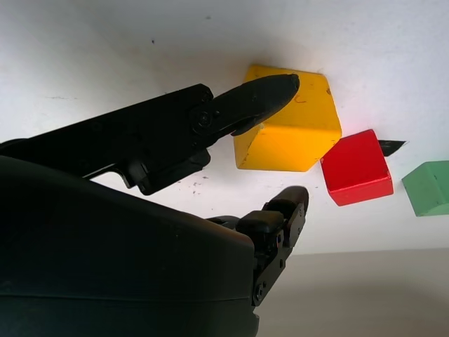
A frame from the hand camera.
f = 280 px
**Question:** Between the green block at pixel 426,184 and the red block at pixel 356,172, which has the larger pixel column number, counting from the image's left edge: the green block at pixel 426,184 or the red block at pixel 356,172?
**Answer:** the green block

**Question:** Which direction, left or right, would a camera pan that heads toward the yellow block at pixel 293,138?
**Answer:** right

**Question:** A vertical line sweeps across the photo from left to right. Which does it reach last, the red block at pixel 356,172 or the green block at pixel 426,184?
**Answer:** the green block

